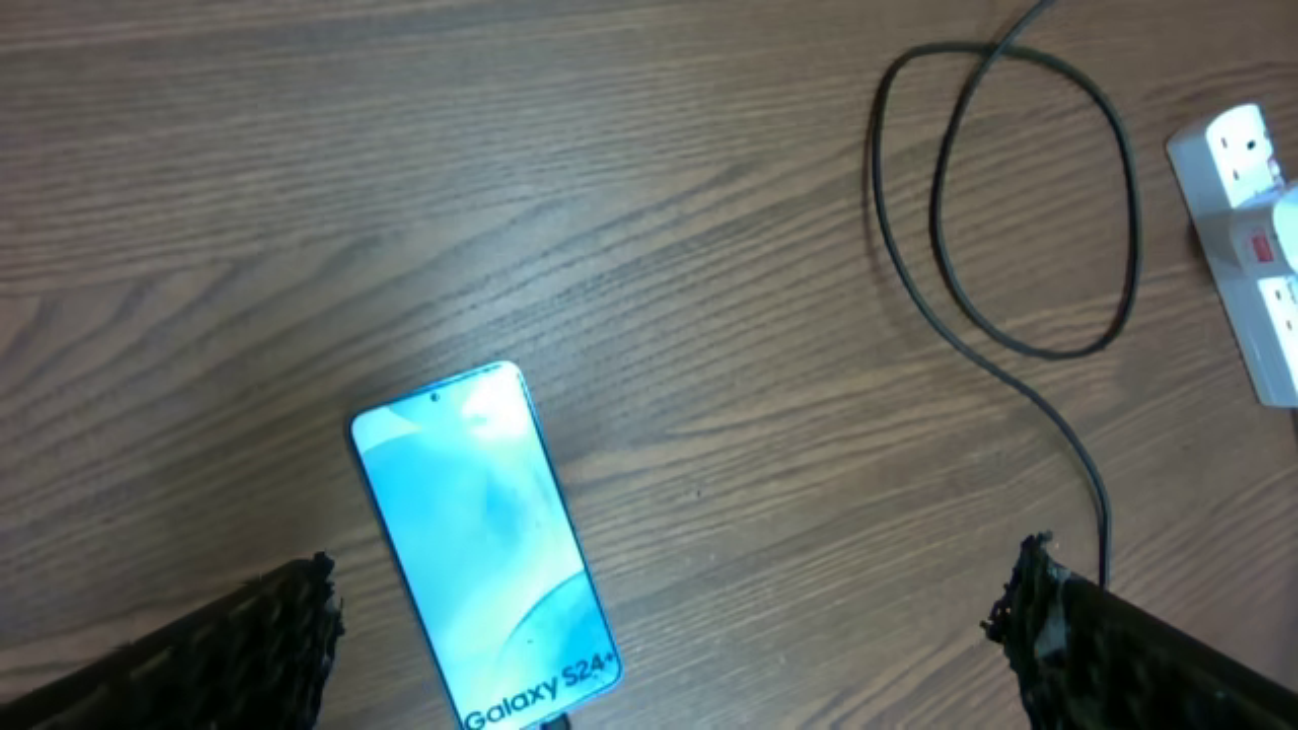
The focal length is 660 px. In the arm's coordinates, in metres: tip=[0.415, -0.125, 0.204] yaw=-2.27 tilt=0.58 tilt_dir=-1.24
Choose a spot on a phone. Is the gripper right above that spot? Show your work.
Phone: pixel (453, 453)
Spot straight below the gripper: (499, 455)
Error right in the picture ≈ -0.019 m
Error up in the picture ≈ 0.001 m
Picture right, in the arm's axes = (cos(yaw), sin(yaw)) = (cos(-2.27), sin(-2.27)) = (-0.644, -0.765)
Picture up, in the arm's axes = (-sin(yaw), cos(yaw)) = (0.765, -0.644)
Move = error right * picture right + error up * picture up = -0.019 * (-0.644, -0.765) + 0.001 * (0.765, -0.644) = (0.013, 0.014) m
Goal = tip + move = (0.415, -0.125) + (0.013, 0.014) = (0.428, -0.111) m
Length of the move = sqrt(0.013^2 + 0.014^2) = 0.019 m
Lined up (within 0.02 m)? 0.019 < 0.02, so yes
